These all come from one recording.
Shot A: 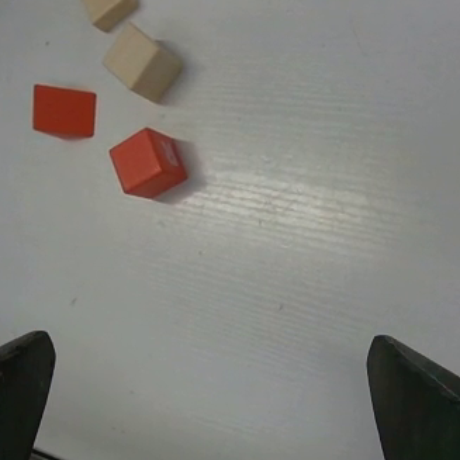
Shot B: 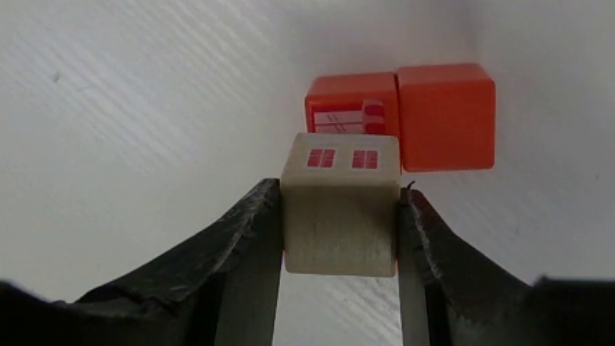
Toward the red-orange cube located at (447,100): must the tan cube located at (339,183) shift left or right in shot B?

right

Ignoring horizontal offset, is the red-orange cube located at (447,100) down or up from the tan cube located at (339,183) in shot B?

up

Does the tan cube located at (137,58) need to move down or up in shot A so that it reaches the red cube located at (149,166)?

down

